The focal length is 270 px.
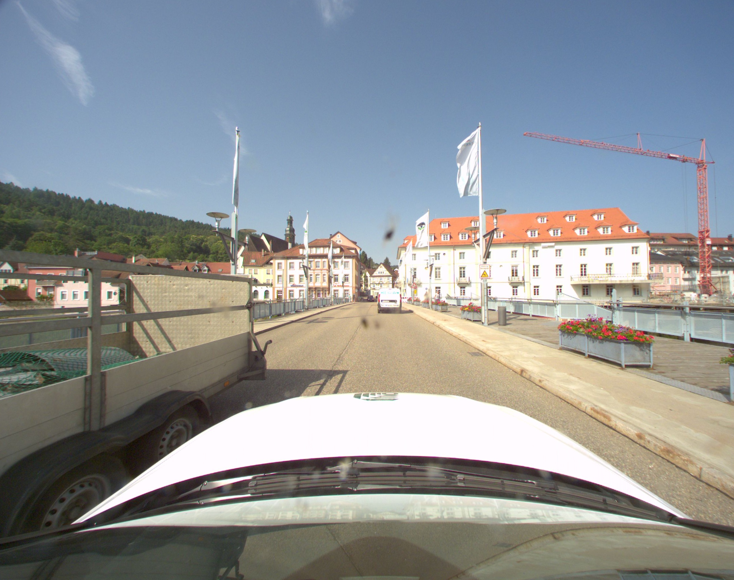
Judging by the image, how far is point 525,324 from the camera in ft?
37.1

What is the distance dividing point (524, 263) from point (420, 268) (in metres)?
18.0

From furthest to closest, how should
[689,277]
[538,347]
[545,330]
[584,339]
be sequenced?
[689,277] → [545,330] → [538,347] → [584,339]

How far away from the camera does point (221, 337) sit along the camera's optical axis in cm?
390

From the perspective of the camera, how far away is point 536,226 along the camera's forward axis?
1959 inches

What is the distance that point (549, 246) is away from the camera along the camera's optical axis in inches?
1894

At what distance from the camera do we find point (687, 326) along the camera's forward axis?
762 centimetres

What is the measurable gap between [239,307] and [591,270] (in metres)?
57.9

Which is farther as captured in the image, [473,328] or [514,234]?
[514,234]

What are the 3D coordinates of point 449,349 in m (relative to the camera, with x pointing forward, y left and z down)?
(6.96, -1.97, 1.54)

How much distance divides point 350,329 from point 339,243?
209ft

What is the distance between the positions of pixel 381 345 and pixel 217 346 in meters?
4.97

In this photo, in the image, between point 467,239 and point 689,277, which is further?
point 689,277

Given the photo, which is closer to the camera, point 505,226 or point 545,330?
point 545,330

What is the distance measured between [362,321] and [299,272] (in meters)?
53.2

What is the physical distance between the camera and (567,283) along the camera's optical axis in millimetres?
47333

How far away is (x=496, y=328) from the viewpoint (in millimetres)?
10181

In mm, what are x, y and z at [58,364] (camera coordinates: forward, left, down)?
(2280, 2601, 619)

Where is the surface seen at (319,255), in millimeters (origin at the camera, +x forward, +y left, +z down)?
(62670, 12150, -7404)

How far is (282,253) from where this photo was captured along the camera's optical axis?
65508mm

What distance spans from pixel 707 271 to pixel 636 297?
27.5 metres

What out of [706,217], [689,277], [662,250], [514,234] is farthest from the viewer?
[662,250]

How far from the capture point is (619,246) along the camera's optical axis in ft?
150
